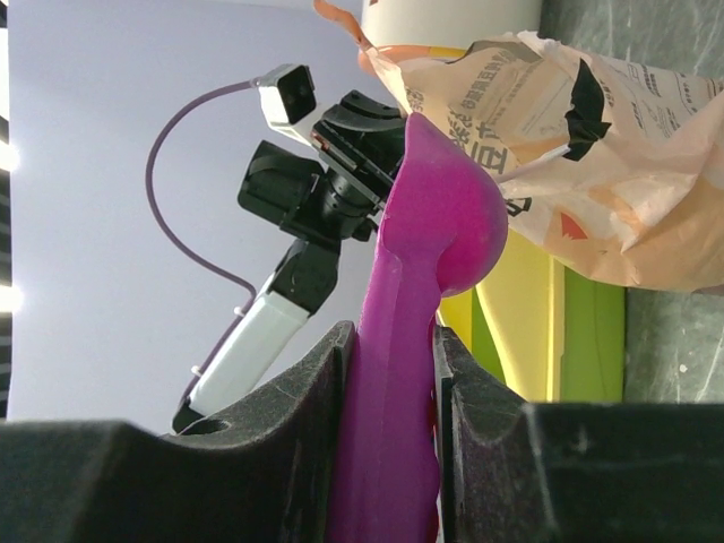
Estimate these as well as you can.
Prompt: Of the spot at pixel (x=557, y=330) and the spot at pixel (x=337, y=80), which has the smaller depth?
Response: The spot at pixel (x=557, y=330).

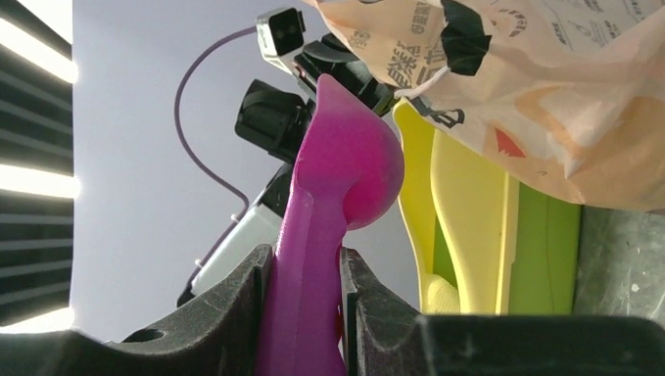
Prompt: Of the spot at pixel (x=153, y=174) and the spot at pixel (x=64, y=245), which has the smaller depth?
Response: The spot at pixel (x=153, y=174).

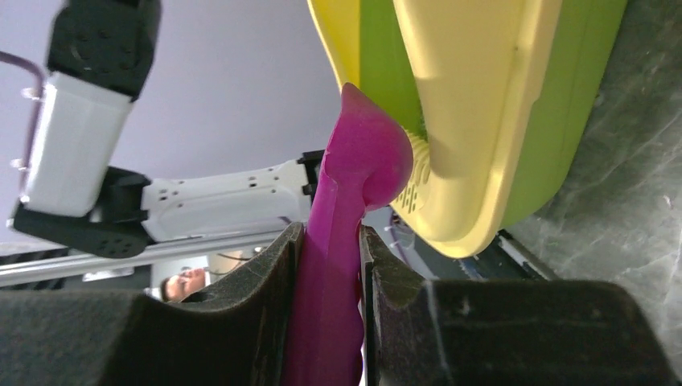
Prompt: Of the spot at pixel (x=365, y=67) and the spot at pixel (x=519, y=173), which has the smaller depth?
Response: The spot at pixel (x=519, y=173).

